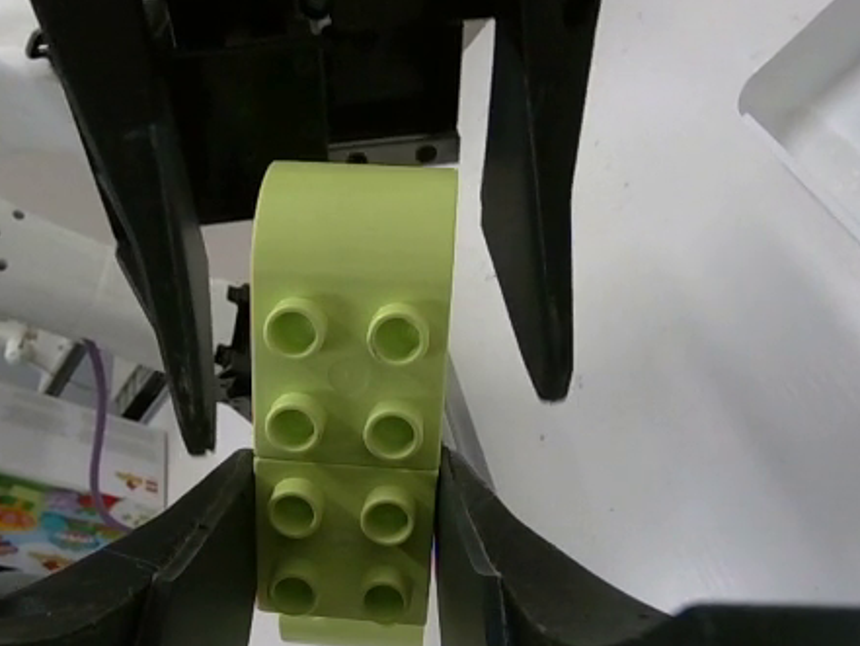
Q: How far away does the yellow-green lego at <353, 242> sit from the point where this was shot? No need to be exact.
A: It's 12 cm away.
Q: Exceeds 2 cm in width: the yellow-green lego at <353, 242>? True or false?
A: true
Q: Give me the longest visible dimension of the yellow-green lego at <353, 242>. No need to be exact.
A: Approximately 8 cm.
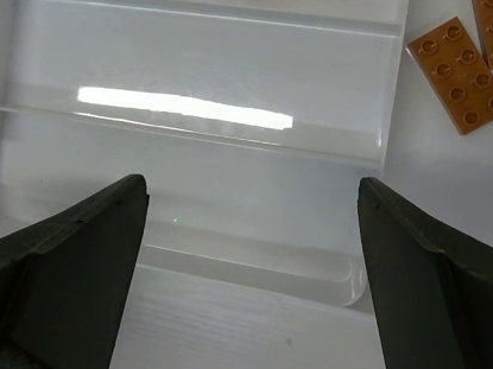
Q: How far away does the orange studded plastic brick at <446, 53> sit from the point where this was shot? No need to be exact.
A: It's 27 cm away.
Q: Exceeds 1.9 cm in width: the orange studded plastic brick at <446, 53>? True or false?
A: true
Q: Give me the longest visible dimension of the orange studded plastic brick at <446, 53>. No need to be exact.
A: Approximately 6 cm.
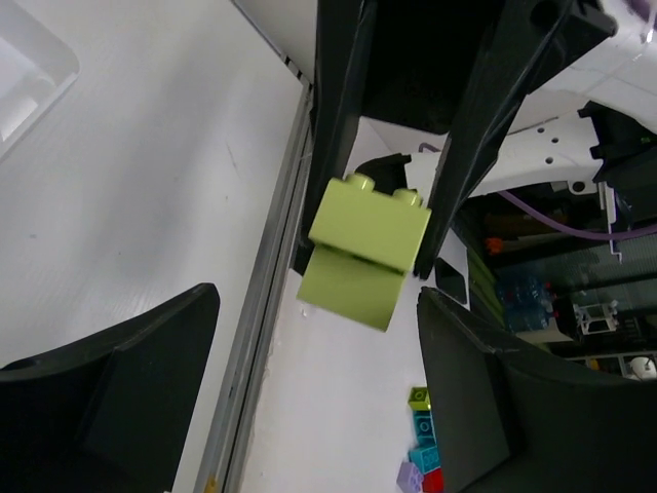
Q: How far away does the yellow-green lego at <365, 233> sit from the point where this was shot? No need to be exact.
A: It's 12 cm away.
